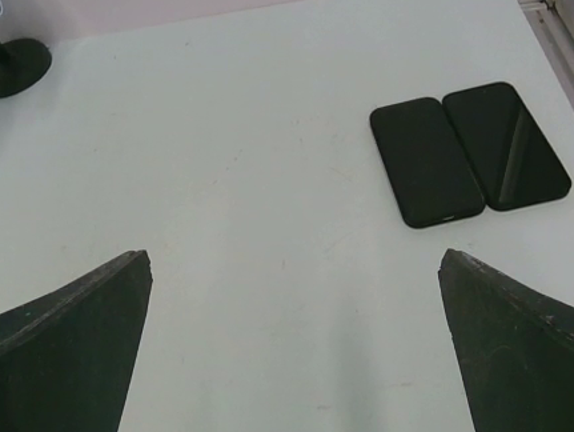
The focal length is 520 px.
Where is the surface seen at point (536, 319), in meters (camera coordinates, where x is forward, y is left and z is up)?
(0.092, -0.045, -0.018)

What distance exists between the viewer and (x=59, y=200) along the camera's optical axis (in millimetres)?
555

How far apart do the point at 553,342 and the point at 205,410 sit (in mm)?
355

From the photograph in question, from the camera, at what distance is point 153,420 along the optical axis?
40.1cm

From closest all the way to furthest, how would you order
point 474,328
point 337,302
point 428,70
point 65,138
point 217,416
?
1. point 474,328
2. point 217,416
3. point 337,302
4. point 428,70
5. point 65,138

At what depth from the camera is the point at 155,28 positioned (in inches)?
28.08

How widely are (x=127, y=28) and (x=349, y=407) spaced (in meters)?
0.59

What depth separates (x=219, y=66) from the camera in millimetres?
641

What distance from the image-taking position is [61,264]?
0.50m

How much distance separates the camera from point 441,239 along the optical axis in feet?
1.47

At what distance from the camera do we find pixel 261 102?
589mm

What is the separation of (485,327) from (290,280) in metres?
0.34

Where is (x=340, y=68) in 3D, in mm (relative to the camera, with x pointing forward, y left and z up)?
(598, -62, 170)

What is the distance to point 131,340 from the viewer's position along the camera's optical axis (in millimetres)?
134

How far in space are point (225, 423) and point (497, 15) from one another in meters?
0.54

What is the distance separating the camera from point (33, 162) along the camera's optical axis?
1.963 ft

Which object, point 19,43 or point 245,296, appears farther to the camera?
point 19,43

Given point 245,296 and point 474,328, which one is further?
point 245,296

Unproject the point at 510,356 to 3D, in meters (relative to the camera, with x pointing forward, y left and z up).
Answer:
(0.101, -0.044, -0.027)

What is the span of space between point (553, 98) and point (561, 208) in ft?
0.46

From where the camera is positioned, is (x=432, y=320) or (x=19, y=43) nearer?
(x=432, y=320)

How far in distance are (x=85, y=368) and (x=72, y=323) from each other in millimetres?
12

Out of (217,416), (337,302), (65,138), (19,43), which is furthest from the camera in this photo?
(19,43)
